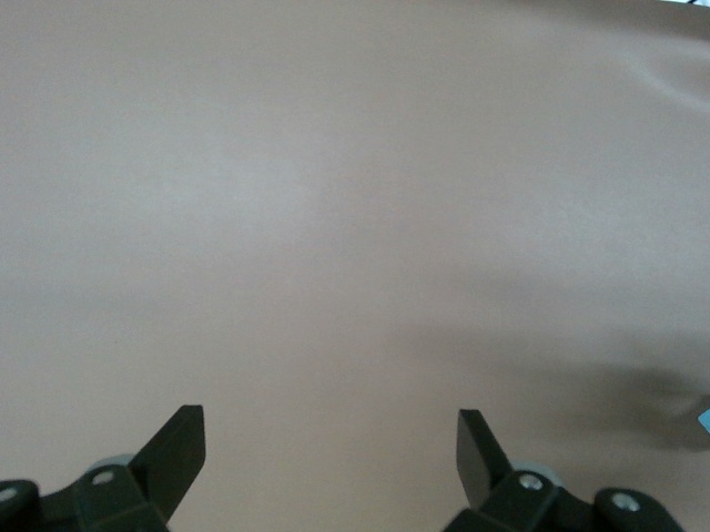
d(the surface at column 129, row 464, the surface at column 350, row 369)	498 mm
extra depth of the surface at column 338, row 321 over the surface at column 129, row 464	484 mm
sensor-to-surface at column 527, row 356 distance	596 mm
